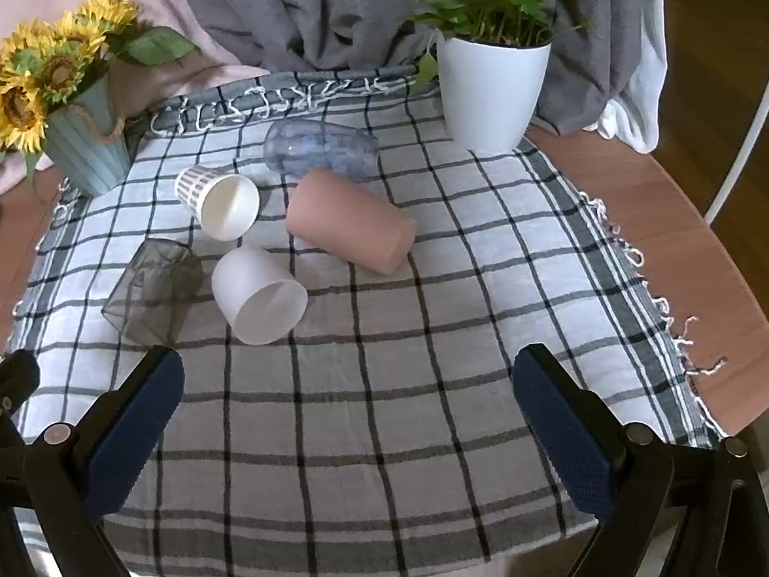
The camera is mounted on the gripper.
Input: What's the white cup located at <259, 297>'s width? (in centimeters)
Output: Approximately 6.3 cm.
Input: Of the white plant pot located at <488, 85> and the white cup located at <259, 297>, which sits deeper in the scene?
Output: The white plant pot is further.
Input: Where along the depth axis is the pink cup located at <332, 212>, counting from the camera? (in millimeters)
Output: The camera is 356 mm from the pink cup located at <332, 212>.
